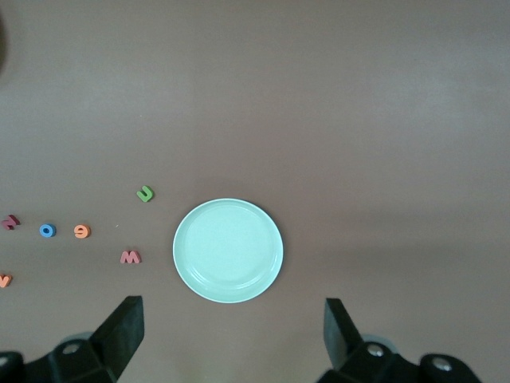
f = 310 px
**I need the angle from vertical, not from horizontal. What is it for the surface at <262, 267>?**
70°

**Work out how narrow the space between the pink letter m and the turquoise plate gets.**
0.07 m

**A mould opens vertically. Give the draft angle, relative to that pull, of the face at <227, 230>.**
88°

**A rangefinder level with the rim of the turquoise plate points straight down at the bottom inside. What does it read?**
0.02 m

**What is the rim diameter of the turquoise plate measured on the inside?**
0.19 m

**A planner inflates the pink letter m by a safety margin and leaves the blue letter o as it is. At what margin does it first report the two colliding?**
0.13 m

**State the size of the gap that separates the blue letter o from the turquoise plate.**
0.23 m

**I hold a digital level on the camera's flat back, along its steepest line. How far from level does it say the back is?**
9°

